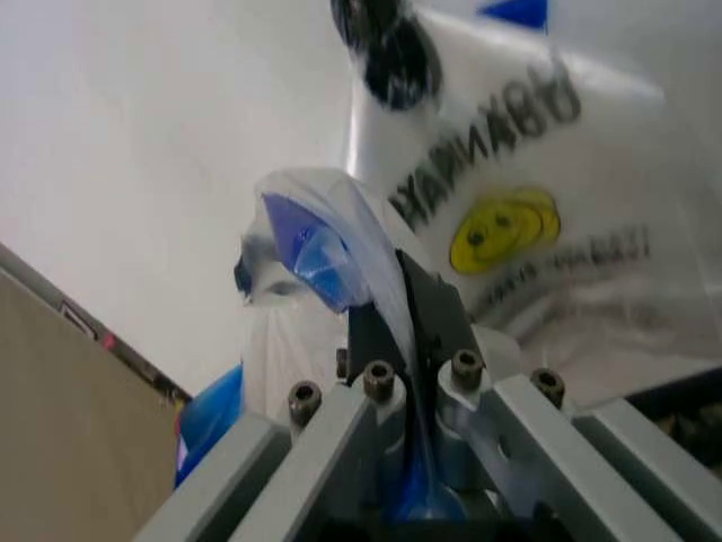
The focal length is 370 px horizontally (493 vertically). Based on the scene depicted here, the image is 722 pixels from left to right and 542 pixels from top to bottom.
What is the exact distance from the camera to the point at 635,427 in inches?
2.80

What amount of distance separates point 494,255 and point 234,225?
1.198 feet

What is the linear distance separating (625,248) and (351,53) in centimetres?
29.4

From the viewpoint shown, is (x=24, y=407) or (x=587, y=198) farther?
(x=24, y=407)

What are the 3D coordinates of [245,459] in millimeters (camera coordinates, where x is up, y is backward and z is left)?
(-27, -71, 22)

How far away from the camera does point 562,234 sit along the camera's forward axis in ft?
1.201

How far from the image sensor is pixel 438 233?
41.4 centimetres

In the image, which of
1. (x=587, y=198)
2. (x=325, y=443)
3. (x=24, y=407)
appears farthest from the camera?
(x=24, y=407)

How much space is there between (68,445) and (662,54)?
2.229m

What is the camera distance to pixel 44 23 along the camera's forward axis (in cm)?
44.0

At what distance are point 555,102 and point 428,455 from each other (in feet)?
0.880

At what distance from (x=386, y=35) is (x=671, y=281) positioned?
1.003ft

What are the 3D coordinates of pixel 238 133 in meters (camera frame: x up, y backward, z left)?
(0.133, -0.457, 0.150)

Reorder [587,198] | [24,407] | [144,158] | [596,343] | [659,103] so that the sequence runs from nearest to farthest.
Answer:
[659,103], [587,198], [596,343], [144,158], [24,407]

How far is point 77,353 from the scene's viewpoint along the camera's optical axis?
1777 millimetres

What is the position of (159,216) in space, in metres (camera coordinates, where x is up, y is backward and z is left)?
(0.070, -0.574, 0.314)

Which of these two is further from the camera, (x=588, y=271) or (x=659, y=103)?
(x=588, y=271)

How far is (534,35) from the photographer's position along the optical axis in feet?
0.923

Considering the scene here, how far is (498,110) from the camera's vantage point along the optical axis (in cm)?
32.2

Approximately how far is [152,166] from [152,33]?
0.500ft

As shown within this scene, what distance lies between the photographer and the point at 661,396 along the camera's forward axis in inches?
19.90

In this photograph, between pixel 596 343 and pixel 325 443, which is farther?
pixel 596 343

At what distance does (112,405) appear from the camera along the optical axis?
5.984 ft
